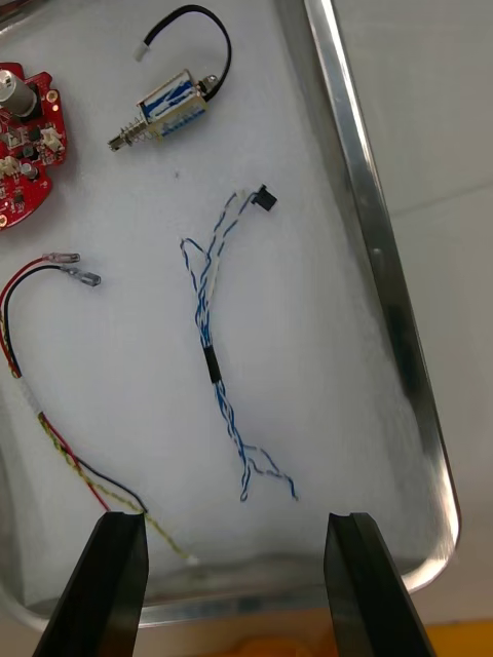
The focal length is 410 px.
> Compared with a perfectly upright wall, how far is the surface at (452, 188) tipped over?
roughly 90°
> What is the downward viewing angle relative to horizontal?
roughly 79°
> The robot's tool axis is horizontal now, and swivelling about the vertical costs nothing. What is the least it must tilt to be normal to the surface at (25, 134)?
roughly 81°
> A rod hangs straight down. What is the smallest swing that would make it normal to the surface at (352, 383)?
roughly 2°
